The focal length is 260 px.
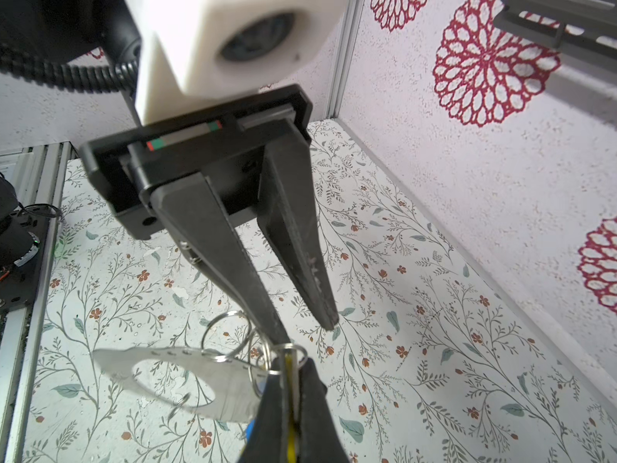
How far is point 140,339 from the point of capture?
35.8cm

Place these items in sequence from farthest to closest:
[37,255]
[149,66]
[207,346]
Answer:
[37,255], [207,346], [149,66]

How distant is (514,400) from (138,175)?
51.8 cm

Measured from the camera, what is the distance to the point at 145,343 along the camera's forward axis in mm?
355

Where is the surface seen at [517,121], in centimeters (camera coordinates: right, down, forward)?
(34.3, -17.0, 44.2)

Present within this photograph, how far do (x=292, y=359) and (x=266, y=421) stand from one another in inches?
0.91

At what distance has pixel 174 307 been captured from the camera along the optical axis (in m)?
0.393

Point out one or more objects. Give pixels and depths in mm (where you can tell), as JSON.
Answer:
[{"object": "grey keyring", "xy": [218, 377]}, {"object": "yellow key tag", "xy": [290, 375], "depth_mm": 82}]

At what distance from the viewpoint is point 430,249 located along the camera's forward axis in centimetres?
53.4

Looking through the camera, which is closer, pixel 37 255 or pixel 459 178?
pixel 37 255

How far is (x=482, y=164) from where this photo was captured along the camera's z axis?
506 millimetres

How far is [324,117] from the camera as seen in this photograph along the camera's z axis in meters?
0.860

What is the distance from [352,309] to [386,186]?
1.070 feet

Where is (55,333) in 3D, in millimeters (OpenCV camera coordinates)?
(-356, 134, 347)

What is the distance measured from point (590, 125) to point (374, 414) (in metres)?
0.469

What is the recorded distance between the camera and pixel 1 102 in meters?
0.489

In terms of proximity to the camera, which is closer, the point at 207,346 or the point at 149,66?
the point at 149,66

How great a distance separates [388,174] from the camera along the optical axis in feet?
2.232
